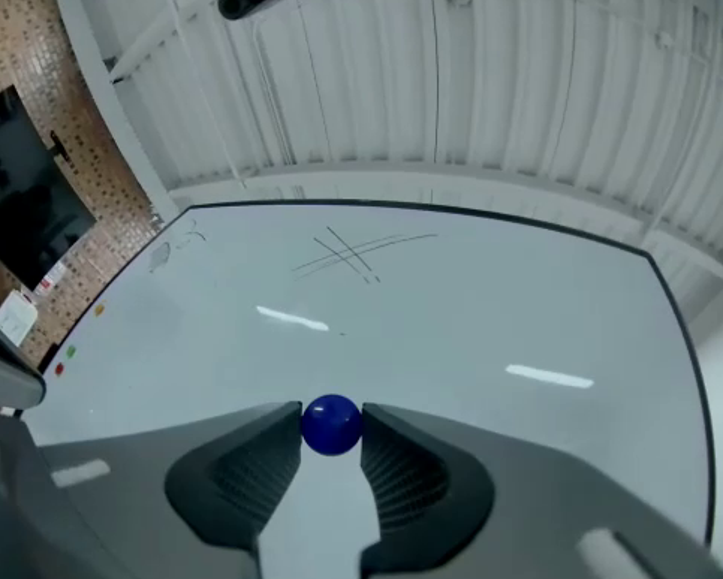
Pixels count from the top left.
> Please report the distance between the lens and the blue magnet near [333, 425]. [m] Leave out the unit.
0.096
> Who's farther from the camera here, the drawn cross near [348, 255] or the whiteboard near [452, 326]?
drawn cross
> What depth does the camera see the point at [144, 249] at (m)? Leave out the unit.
0.460
